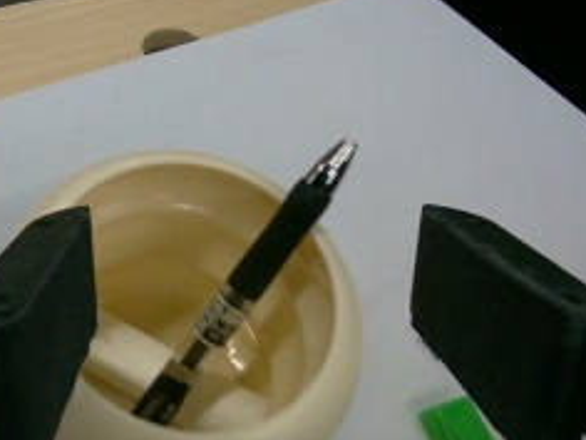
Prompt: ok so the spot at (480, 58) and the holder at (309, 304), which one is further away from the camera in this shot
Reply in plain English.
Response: Between the spot at (480, 58) and the holder at (309, 304), the one lying at greater depth is the spot at (480, 58).

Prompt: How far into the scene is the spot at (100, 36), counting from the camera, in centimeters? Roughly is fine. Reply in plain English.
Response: The image puts the spot at (100, 36) at a depth of 35 centimetres.

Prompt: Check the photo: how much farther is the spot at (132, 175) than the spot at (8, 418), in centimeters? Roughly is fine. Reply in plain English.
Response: With the spot at (8, 418) set to zero depth, the spot at (132, 175) sits at 9 centimetres.

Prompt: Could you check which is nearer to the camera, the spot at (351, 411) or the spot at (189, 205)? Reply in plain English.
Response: Between the spot at (351, 411) and the spot at (189, 205), the one more in the foreground is the spot at (189, 205).

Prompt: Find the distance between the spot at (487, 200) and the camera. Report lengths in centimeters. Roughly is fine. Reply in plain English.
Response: In camera coordinates, the spot at (487, 200) has a depth of 36 centimetres.

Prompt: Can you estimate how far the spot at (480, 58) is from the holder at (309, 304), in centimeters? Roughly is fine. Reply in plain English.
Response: The holder at (309, 304) and the spot at (480, 58) sit about 36 centimetres from each other.

